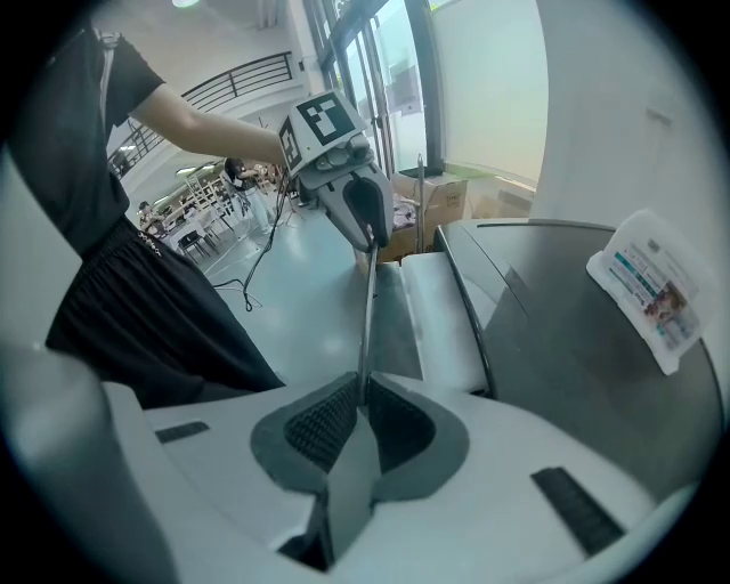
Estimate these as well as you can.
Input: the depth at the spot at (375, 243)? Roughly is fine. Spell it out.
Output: two hundred twenty millimetres
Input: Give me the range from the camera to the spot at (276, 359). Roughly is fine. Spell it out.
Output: one thousand thirty-two millimetres
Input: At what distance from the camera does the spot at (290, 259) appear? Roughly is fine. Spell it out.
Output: one thousand seven hundred ninety-six millimetres
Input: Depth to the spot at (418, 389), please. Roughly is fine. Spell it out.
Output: seventy-eight millimetres
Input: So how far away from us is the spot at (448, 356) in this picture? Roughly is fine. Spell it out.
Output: one hundred thirty-five millimetres
